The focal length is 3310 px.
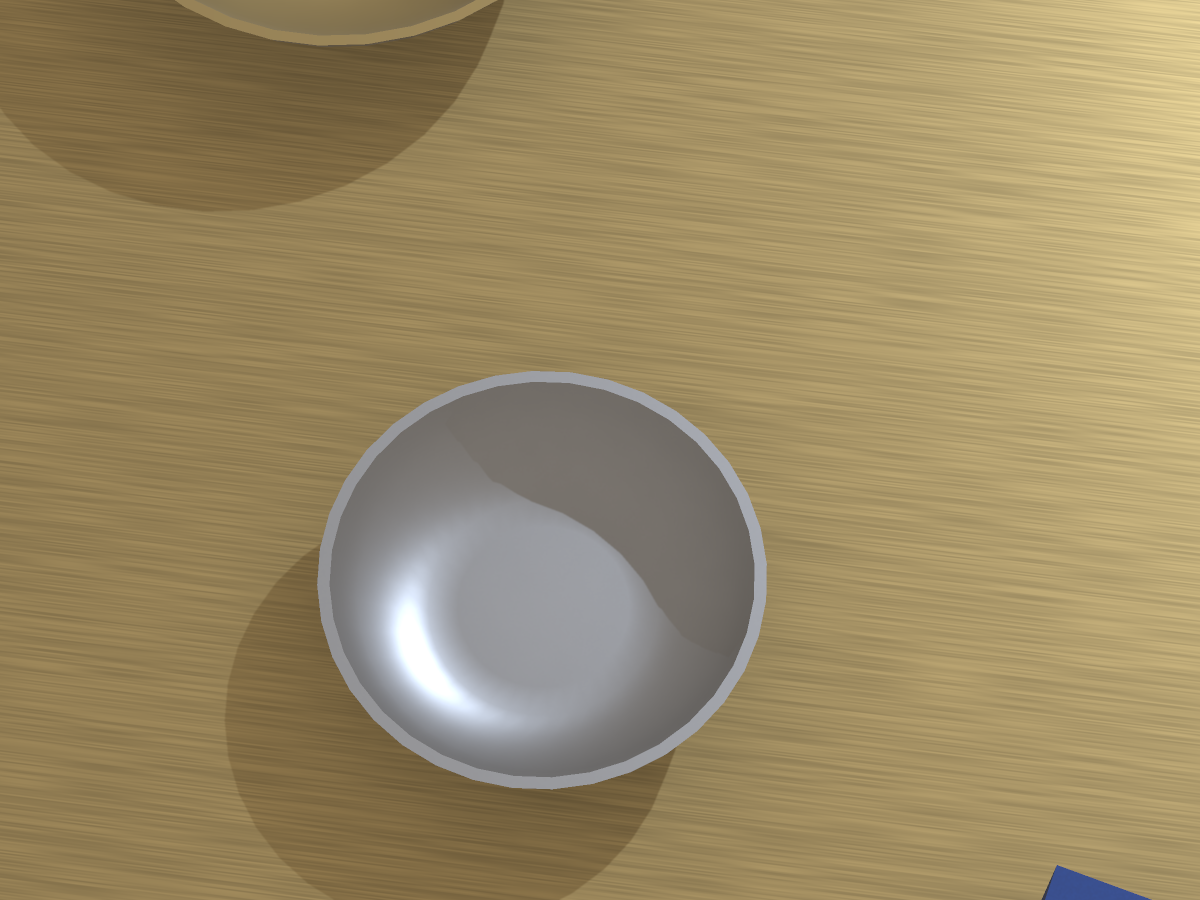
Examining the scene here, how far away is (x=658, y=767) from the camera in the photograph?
81.6cm

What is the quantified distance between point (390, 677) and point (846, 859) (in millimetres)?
120

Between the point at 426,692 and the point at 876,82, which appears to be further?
the point at 876,82

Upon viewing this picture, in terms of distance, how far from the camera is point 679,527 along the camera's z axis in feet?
2.731

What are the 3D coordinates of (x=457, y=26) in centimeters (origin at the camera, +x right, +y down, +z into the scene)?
(-3.9, -11.5, 90.2)

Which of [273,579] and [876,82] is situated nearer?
[273,579]

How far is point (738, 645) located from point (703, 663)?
0.53 inches

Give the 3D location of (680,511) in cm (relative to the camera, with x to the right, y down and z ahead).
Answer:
(2.0, 1.5, 83.3)

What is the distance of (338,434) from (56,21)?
14.7 centimetres

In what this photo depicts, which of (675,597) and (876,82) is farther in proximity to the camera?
(876,82)

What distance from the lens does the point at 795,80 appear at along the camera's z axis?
89.5 cm

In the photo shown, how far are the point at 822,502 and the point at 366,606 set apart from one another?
0.120 m

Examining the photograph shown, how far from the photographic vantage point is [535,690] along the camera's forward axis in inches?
32.29

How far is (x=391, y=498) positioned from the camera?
2.721 ft

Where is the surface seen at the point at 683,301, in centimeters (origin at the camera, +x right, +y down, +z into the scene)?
(2.2, -3.9, 86.8)

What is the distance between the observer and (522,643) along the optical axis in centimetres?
82.5

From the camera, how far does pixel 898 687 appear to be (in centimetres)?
82.5

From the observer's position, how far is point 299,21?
0.887 metres

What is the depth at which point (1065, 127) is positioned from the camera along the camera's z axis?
35.02 inches

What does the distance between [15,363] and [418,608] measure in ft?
0.419
